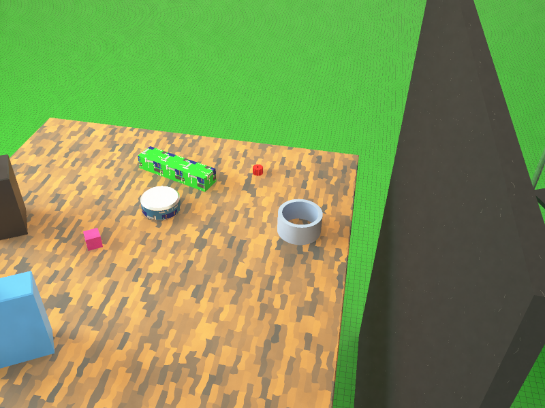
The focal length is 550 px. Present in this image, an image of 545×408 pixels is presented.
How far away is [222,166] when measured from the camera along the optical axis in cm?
134.8

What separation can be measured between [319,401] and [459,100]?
50.3 centimetres

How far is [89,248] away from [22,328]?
27.2cm

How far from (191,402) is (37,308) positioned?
277 mm

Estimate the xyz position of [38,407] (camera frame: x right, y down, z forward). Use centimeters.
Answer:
(-35.7, 31.1, 83.6)

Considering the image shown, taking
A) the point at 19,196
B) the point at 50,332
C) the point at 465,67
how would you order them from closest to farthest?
the point at 465,67, the point at 50,332, the point at 19,196

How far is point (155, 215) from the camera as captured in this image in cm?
117.0

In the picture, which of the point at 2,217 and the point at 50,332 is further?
the point at 2,217

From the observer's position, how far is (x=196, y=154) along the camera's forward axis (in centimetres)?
138.7

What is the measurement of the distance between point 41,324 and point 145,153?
55.3cm

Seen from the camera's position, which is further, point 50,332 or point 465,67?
point 50,332

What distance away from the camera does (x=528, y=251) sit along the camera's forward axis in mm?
358

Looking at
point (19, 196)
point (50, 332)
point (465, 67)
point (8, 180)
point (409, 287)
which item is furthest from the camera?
point (19, 196)

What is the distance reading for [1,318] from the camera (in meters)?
0.825

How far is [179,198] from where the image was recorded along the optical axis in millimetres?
1193

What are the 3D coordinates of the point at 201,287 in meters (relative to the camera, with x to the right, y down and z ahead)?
(-0.134, 0.159, 1.035)

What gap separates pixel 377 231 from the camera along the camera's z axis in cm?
227.3

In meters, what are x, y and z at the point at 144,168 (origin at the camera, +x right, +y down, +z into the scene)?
(-0.310, -0.086, 1.323)

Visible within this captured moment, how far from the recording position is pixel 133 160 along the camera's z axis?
135.8 cm

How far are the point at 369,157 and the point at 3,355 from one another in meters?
2.096

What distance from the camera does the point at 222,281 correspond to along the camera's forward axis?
1049 millimetres

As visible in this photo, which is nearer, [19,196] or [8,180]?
[8,180]

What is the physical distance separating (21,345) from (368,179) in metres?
1.918
